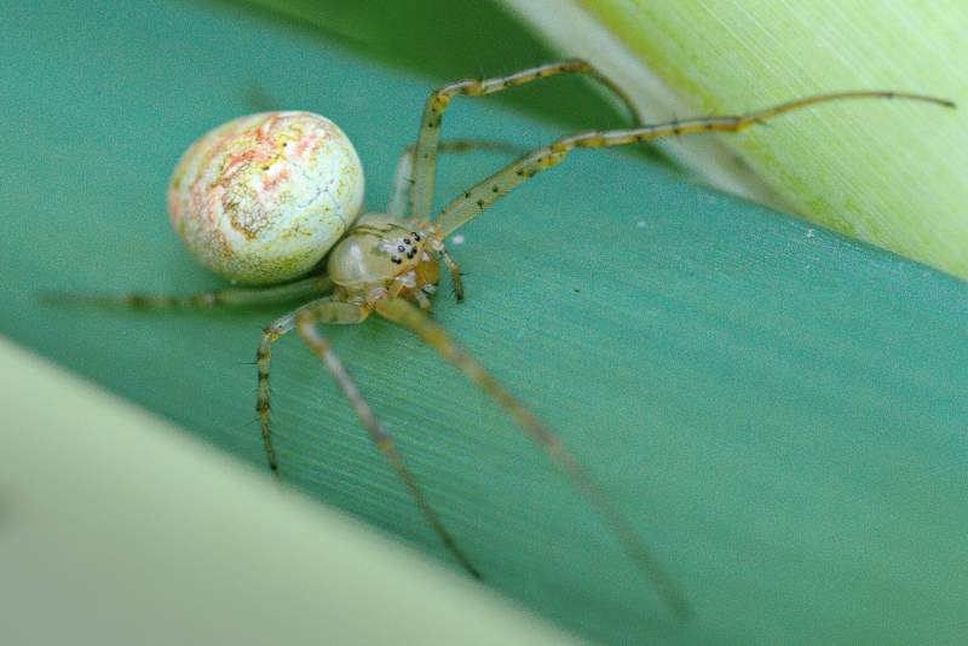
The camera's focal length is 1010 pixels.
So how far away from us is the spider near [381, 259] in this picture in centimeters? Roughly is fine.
~2 centimetres
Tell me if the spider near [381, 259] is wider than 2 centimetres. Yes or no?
no
